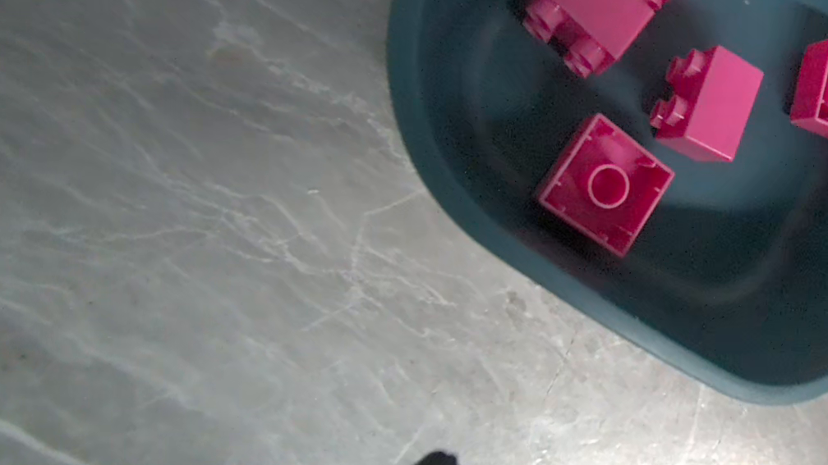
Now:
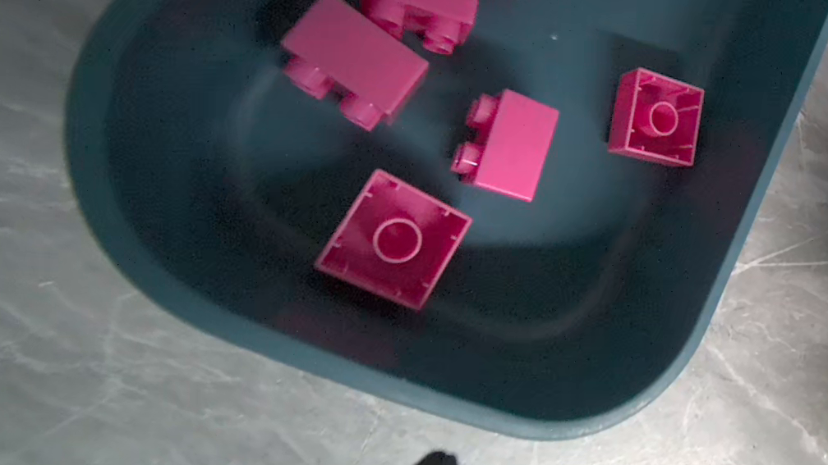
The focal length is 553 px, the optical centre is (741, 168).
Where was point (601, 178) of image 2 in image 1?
[778, 149]
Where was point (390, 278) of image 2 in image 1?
[599, 222]
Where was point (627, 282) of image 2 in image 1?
[800, 258]
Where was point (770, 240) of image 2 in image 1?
out of view
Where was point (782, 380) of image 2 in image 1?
out of view
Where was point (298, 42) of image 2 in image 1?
out of view
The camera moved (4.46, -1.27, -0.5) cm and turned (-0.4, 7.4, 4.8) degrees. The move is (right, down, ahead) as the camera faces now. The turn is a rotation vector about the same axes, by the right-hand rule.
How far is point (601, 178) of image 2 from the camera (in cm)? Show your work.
Same point in image 1: (778, 149)
Lens distortion: small
Without the rotation = (778, 149) rotated by (0.4, -7.4, -4.8) degrees = (705, 145)
Shift in x = 705 - 601 = 104 px
Pixels from centre = 705 - 741 = -36 px
Depth = (focal length * move right - pixels from centre * move ahead) / shift = (553 * 4.46 - (-36) * (-0.5)) / 104 = (2466.38 - 18) / 104 = 2448.38 / 104 = 23.5 cm
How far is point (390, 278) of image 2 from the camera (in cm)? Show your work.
Same point in image 1: (599, 222)
Lens distortion: small
Without the rotation = (599, 222) rotated by (0.4, -7.4, -4.8) degrees = (525, 236)
Shift in x = 525 - 390 = 135 px
Pixels from centre = 525 - 741 = -216 px
Depth = (focal length * move right - pixels from centre * move ahead) / shift = (553 * 4.46 - (-216) * (-0.5)) / 135 = (2466.38 - 108) / 135 = 2358.38 / 135 = 17.5 cm
